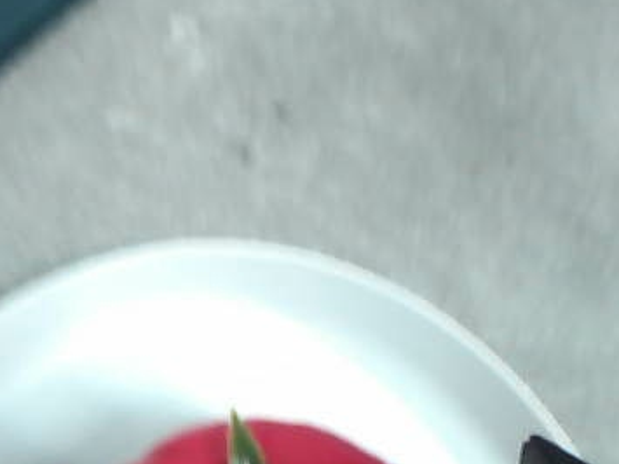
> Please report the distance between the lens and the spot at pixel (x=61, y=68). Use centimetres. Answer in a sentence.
The z-distance from the camera to the spot at pixel (x=61, y=68) is 25.6 centimetres.
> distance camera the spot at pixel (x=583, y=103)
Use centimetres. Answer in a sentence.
The spot at pixel (x=583, y=103) lies at roughly 31.9 centimetres from the camera.
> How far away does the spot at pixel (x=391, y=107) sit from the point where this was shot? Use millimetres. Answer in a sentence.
Seen from the camera, the spot at pixel (x=391, y=107) lies at a depth of 289 millimetres.
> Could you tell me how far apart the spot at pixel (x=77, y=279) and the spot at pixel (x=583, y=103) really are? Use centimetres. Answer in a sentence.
The straight-line distance between the spot at pixel (x=77, y=279) and the spot at pixel (x=583, y=103) is 21.4 centimetres.
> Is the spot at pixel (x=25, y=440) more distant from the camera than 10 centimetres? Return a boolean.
True
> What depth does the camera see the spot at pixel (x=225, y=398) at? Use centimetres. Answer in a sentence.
From where the picture was taken, the spot at pixel (x=225, y=398) is about 20.5 centimetres away.
